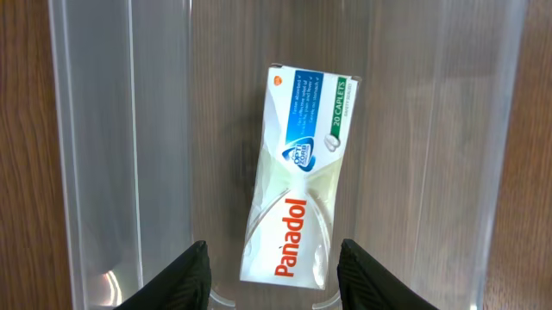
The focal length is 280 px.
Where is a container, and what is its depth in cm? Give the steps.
Pixel: (161, 61)
Edge pixels: (61, 155), (502, 155)
Size in pixels = 502 − 61 = 441 px
True size ≈ 29.5 cm
Depth = focal length × true size / size in pixels = 280 × 29.5 / 441 = 18.7 cm
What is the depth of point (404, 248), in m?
0.194
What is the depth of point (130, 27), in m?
0.174
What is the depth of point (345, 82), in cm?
14.5
